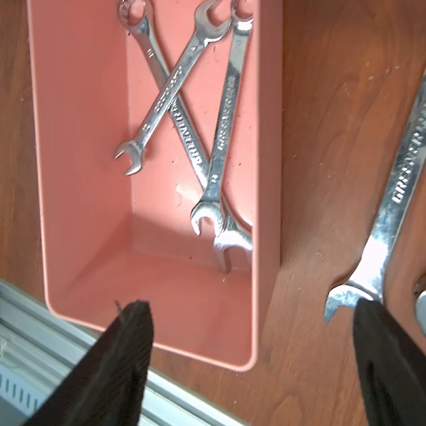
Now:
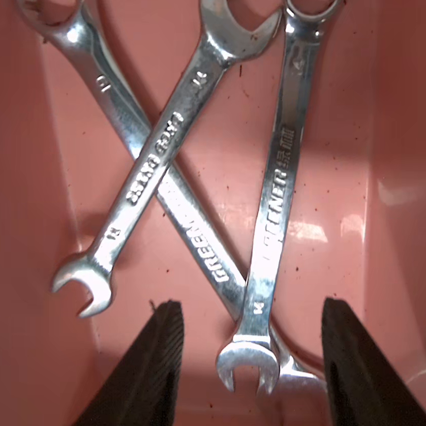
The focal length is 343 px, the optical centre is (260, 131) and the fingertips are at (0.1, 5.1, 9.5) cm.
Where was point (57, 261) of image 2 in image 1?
[117, 144]
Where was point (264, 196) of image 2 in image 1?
[220, 115]
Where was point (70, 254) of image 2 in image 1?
[124, 141]
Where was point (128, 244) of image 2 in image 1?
[153, 139]
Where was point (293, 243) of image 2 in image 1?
[236, 147]
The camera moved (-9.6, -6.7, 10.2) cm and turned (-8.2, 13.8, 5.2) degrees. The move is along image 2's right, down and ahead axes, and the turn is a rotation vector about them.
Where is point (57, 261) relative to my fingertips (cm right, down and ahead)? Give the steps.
Match in image 1: (117, 144)
Lens distortion: small
Corrected for the turn = (117, 144) rotated by (8.2, -13.8, -5.2) degrees = (6, 112)
Shift in y = 112 - 261 = -149 px
Pixels from centre = 112 - 131 = -19 px
Depth = (focal length · move down - pixels from centre · move ahead) / shift = (343 · (-6.7) - (-19) · 10.2) / (-149) = (-2298.1 - (-193.8)) / (-149) = -2104.3 / (-149) = 14.1 cm
Right of the camera ≈ -8.3 cm
Down from the camera ≈ 5.0 cm
From the fingertips = (right, down, depth) - fingertips = (-8.3, 5.0, 14.1) - (0.1, 5.1, 9.5) = (-8.4, -0.1, 4.6) cm
Between the fingers? no
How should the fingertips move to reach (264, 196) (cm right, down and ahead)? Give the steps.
Match in image 1: (220, 115)
Lens distortion: small
Corrected for the turn = (220, 115) rotated by (8.2, -13.8, -5.2) degrees = (127, 70)
Shift in x = 127 - 264 = -137 px
Pixels from centre = 127 - 260 = -133 px
Depth = (focal length · move right - pixels from centre · move ahead) / shift = (343 · (-9.6) - (-133) · 10.2) / (-137) = (-3292.8 - (-1356.6)) / (-137) = -1936.2 / (-137) = 14.1 cm
Right of the camera ≈ 0.2 cm
Down from the camera ≈ 2.5 cm
From the fingertips = (right, down, depth) - fingertips = (0.2, 2.5, 14.1) - (0.1, 5.1, 9.5) = (0.1, -2.6, 4.6) cm
Between the fingers? no
